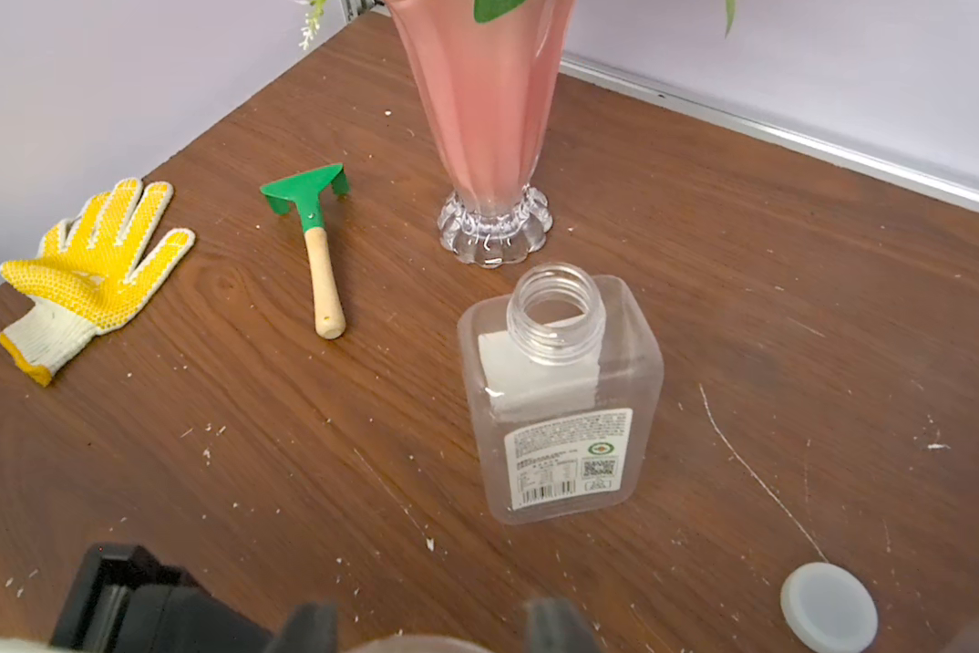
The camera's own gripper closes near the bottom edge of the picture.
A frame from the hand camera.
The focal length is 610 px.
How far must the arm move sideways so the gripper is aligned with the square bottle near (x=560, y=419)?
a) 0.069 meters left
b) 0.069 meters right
b) 0.069 meters right
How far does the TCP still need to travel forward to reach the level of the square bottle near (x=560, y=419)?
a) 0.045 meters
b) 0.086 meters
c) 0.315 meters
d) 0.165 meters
d) 0.165 meters
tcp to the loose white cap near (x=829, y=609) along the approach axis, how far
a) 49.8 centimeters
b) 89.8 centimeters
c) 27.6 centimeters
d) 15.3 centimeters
d) 15.3 centimeters
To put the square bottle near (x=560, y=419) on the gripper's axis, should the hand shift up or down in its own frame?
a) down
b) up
a) down
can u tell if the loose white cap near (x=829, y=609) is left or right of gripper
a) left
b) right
b) right
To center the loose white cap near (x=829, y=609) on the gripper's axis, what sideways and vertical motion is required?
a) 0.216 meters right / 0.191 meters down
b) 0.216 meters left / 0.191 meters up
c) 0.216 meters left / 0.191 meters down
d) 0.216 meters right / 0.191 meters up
a) 0.216 meters right / 0.191 meters down
